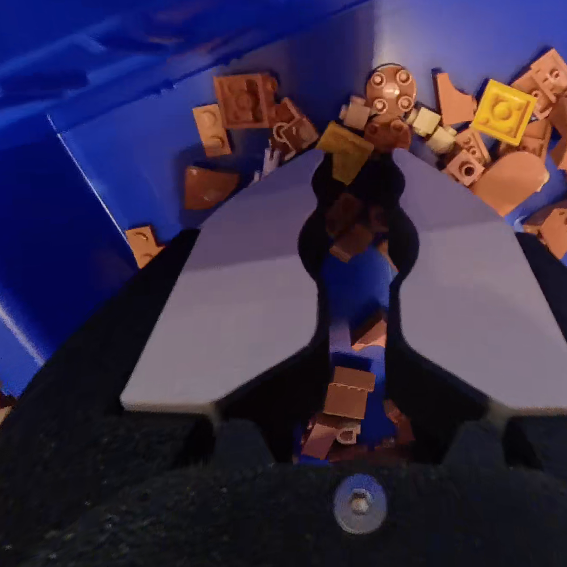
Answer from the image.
Query: The point at x=379, y=134 from the bright yellow plate at x=503, y=111, distance in centimetres?
Result: 4.0 cm
Query: The round brown plate at x=391, y=92 from the point at x=463, y=289, distance in centimetres?
Result: 7.8 cm
Query: The point at x=176, y=71 from the point at x=402, y=327, distance in centimetres?
Result: 9.2 cm
Query: The point at x=218, y=29 from the point at x=362, y=4, distance in centimetres?
Result: 5.6 cm
